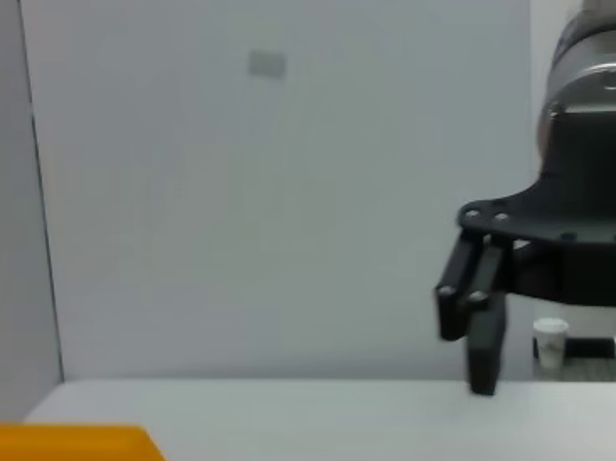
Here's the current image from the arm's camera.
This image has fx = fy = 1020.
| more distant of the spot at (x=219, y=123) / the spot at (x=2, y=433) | The spot at (x=219, y=123) |
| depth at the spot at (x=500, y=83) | 79.9 cm |
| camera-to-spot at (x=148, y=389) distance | 85.2 cm |
